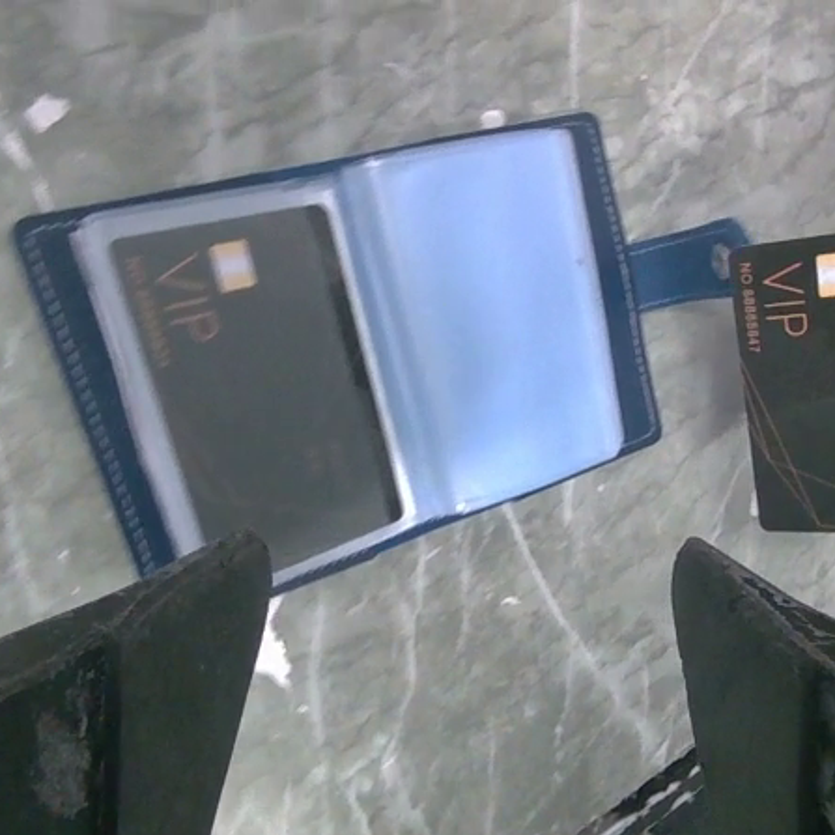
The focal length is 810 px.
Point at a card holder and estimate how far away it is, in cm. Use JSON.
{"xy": [346, 327], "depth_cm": 20.6}
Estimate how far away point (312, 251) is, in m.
0.20
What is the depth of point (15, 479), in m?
0.19
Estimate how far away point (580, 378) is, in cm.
23.4
